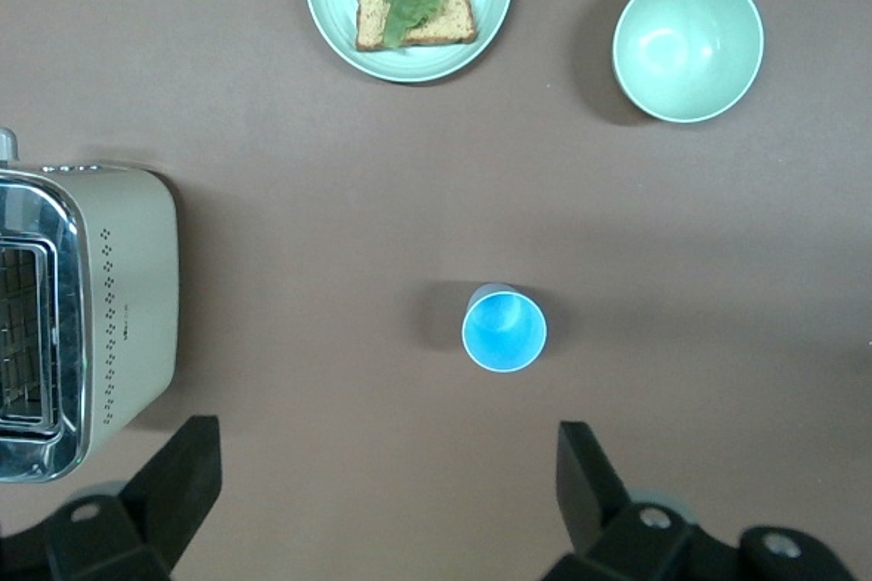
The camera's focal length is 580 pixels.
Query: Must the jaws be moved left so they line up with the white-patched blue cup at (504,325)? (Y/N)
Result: N
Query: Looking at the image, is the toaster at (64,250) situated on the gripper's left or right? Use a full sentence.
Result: Horizontally, the toaster at (64,250) is offset from the gripper to the left.
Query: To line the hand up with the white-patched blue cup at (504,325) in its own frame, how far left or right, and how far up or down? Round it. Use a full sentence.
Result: Aligning the claw with the white-patched blue cup at (504,325) in gripper coordinates takes 0.09 m right and 0.07 m down.
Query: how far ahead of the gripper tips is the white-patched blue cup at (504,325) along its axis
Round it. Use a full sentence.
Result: The fingertips would come level with the white-patched blue cup at (504,325) after a forward move of 0.42 m.
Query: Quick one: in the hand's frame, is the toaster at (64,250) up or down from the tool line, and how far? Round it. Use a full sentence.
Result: In the gripper frame, the vertical correction needed to align with the toaster at (64,250) is 0.03 m up.
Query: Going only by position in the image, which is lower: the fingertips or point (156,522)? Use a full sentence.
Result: Point (156,522) is lower in the image.
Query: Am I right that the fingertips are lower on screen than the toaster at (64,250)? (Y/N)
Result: Y.
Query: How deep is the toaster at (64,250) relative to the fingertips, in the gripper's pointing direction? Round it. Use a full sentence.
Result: Moving straight along its axis, the tool tip reaches the level of the toaster at (64,250) after 0.27 m.
